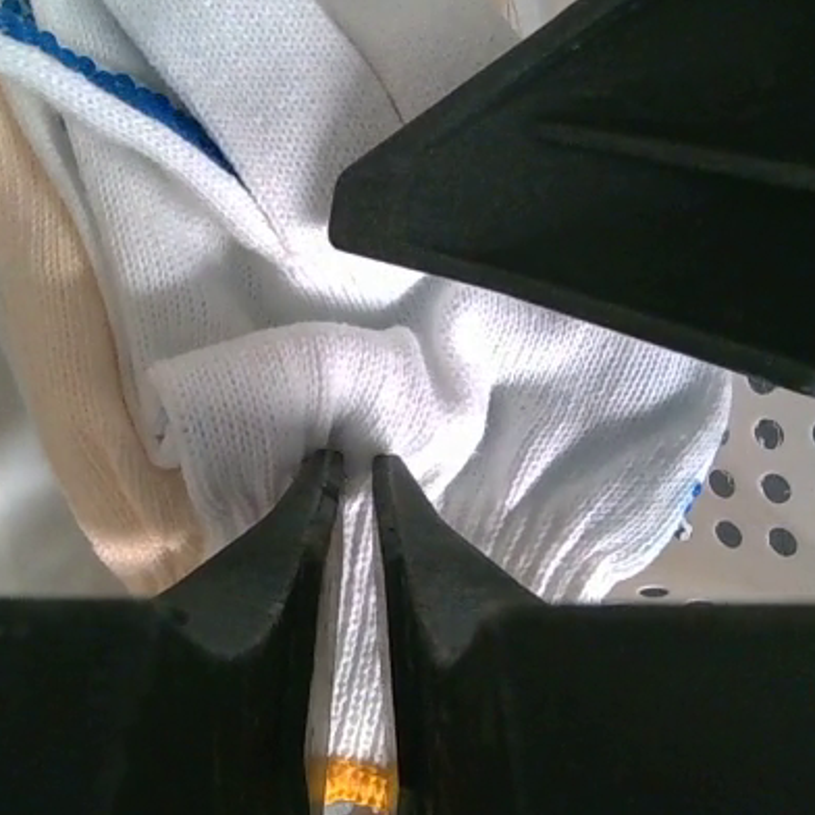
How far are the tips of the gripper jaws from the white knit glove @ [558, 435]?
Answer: Distance from the claw tips to the white knit glove @ [558, 435] is estimated at 3.9 cm.
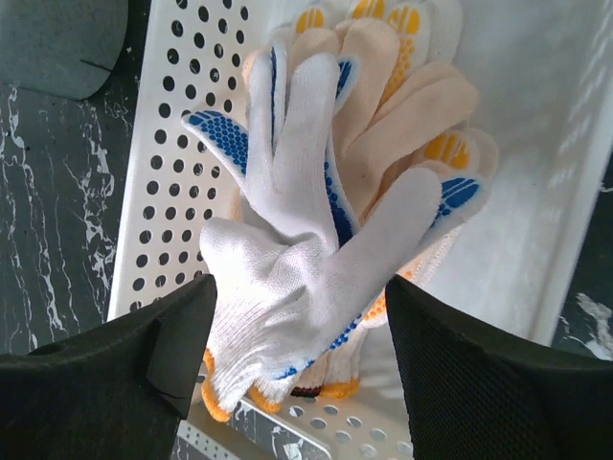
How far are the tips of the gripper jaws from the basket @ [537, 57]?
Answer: Distance from the claw tips to the basket @ [537, 57] is estimated at 15.8 cm.
